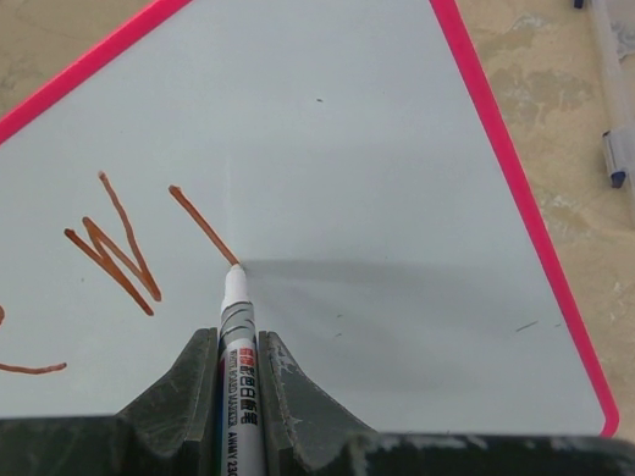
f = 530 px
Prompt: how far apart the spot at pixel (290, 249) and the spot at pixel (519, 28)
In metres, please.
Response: 0.260 m.

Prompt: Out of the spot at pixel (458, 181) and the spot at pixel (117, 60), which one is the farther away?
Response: The spot at pixel (458, 181).

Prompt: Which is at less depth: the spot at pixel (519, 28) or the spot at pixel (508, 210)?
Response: The spot at pixel (508, 210).

